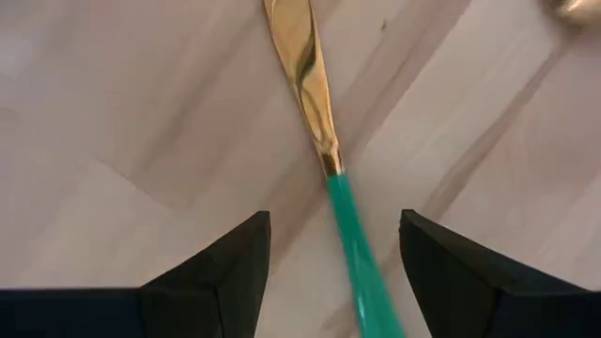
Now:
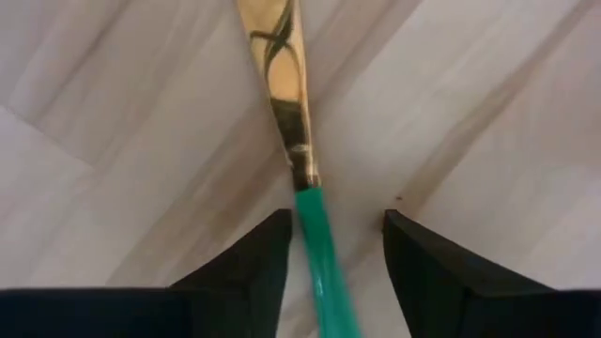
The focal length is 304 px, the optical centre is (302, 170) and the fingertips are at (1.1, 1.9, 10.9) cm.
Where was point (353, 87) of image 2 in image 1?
[372, 138]
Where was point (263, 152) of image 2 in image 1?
[310, 183]
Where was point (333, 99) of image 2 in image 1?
[358, 147]
